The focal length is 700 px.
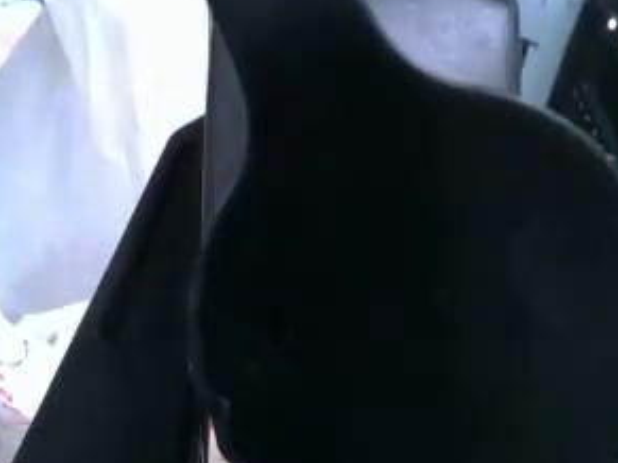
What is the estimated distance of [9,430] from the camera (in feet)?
1.284

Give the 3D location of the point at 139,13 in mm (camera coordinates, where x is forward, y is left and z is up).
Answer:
(387, 98, 125)

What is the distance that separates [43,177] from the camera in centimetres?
46.4

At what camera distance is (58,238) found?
0.489 meters

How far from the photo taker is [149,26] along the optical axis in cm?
39.5

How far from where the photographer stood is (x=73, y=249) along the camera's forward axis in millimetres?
499

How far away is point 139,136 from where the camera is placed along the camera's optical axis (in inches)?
18.09

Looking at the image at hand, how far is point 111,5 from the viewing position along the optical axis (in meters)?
0.382

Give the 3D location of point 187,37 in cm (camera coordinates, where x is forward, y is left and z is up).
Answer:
(39.8, 7.1, 11.4)

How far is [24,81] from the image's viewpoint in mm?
414

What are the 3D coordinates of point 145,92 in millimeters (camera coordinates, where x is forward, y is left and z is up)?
(436, 105, 89)

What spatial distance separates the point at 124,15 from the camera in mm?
389
